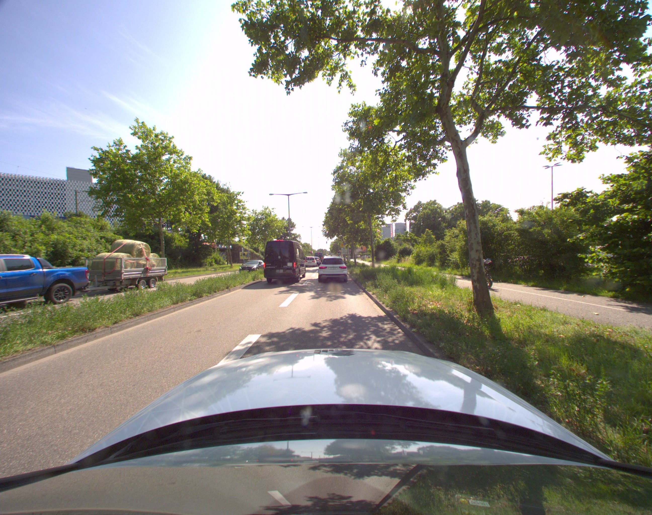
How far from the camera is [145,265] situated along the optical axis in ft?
45.3

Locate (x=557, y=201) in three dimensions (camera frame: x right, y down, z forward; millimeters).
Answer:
(8792, -2074, 9463)

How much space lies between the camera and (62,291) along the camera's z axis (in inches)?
361

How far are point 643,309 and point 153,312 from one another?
12724mm

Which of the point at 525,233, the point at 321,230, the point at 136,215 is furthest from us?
the point at 321,230

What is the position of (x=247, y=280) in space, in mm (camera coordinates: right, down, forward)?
(-4818, 1410, 14213)

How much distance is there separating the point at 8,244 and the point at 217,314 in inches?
1040

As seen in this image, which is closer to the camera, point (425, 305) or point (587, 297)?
point (425, 305)

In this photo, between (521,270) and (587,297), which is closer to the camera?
(587,297)

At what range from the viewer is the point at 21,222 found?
2410cm

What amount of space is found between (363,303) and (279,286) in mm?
6557

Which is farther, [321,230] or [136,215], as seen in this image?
[321,230]

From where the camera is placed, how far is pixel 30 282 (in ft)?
26.9

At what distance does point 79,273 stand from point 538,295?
1751 centimetres

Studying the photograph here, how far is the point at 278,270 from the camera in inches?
542

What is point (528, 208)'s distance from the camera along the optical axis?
42.7 ft

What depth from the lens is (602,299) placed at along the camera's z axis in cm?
774

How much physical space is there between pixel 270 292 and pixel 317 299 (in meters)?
3.01

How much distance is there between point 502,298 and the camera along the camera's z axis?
26.9 ft

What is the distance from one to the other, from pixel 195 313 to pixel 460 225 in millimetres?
17201

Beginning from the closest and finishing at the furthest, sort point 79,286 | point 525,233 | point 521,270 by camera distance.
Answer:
point 79,286 < point 525,233 < point 521,270

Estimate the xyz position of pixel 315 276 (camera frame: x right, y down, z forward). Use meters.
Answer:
(-1.28, 1.64, 20.16)

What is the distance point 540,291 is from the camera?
31.3 feet
